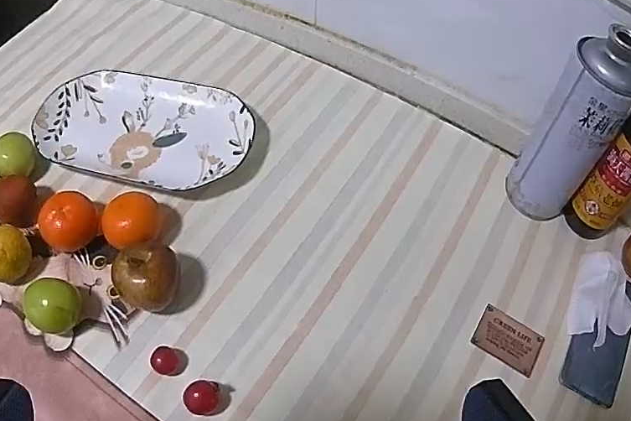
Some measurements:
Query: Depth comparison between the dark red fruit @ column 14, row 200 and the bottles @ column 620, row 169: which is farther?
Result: The dark red fruit.
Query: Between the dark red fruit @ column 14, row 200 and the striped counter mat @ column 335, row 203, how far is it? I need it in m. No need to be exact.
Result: 0.34 m.
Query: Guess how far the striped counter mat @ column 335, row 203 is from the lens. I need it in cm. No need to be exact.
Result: 55 cm.
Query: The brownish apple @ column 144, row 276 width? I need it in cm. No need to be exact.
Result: 6 cm.
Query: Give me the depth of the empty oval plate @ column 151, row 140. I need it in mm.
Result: 591 mm.
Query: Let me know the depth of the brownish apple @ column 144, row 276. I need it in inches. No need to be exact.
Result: 18 in.
